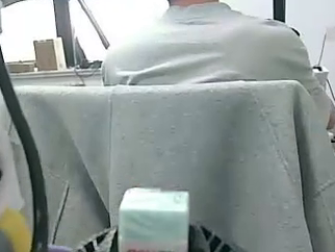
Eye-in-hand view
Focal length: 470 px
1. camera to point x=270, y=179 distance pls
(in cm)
57.1
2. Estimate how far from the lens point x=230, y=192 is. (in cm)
60.8
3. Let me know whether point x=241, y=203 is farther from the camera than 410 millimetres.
Yep.
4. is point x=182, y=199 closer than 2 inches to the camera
Nope.
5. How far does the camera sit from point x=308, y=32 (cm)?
172.5
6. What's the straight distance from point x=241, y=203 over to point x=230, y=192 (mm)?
20
